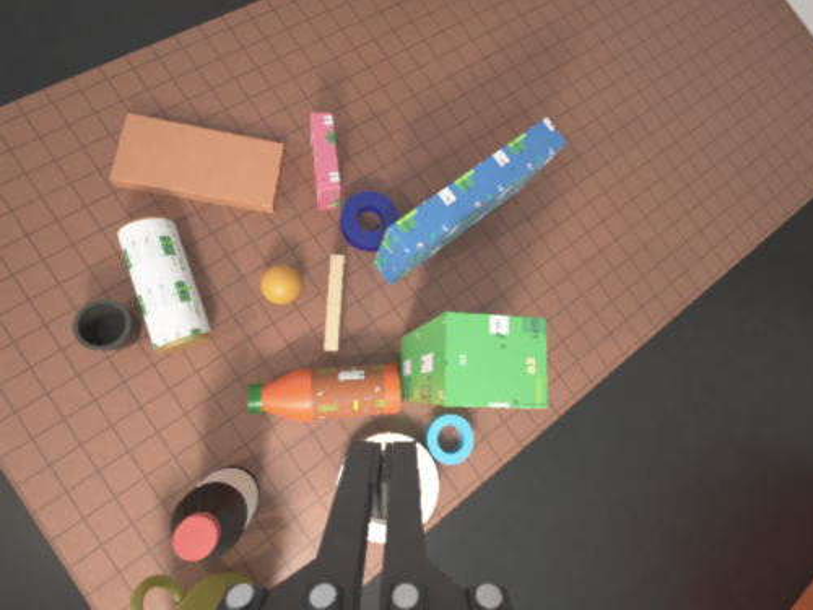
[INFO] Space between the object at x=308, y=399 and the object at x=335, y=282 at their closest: 1.8 centimetres
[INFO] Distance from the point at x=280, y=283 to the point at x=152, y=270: 12.1 centimetres
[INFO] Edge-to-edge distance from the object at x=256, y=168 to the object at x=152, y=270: 3.6 centimetres
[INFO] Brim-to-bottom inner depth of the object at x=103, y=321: 3.3 centimetres
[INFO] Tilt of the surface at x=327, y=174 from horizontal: 0 degrees
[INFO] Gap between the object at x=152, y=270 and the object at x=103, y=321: 1.0 centimetres
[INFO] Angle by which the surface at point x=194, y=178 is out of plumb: 90 degrees
